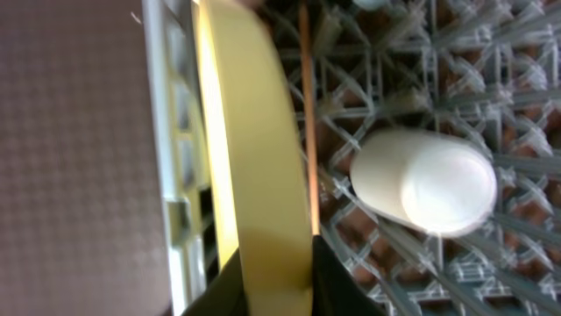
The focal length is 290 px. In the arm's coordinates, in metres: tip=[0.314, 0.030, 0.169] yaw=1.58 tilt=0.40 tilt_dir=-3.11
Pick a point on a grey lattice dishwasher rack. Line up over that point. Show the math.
Grey lattice dishwasher rack: pixel (439, 66)
Spot straight below the gripper: (277, 261)
Error right in the image ≈ 0.143 m
Error up in the image ≈ 0.114 m
Image right, in the arm's axes = (cos(yaw), sin(yaw)) = (cos(1.58), sin(1.58)) = (-0.009, 1.000)
Image up, in the arm's axes = (-sin(yaw), cos(yaw)) = (-1.000, -0.009)
Move = error right × image right + error up × image up = 0.143 × (-0.009, 1.000) + 0.114 × (-1.000, -0.009) = (-0.115, 0.142) m
New position = tip + move = (0.314, 0.030) + (-0.115, 0.142) = (0.199, 0.172) m
Distance to move = √((-0.115)² + 0.142²) = 0.183 m
Lined up to begin with (within 0.02 m)? 0.183 ≥ 0.02, so no
